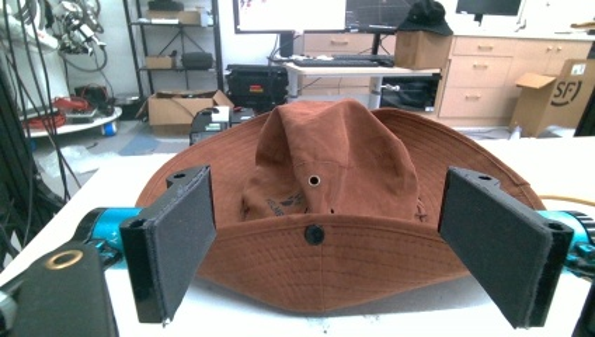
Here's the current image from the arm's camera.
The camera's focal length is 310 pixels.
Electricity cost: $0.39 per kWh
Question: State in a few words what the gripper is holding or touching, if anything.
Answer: Nothing clearly gripped; the jaws are open

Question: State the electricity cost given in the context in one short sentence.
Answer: The electricity cost is $0.39 per kWh.

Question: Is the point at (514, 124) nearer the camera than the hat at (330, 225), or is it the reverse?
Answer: the hat at (330, 225)

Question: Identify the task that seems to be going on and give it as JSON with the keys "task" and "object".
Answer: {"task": "reaching to pick up or handle an item", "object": "reddish-brown hat"}

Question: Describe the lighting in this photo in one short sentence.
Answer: The scene is brightly lit, with the white table surface and the monitor looking washed out.

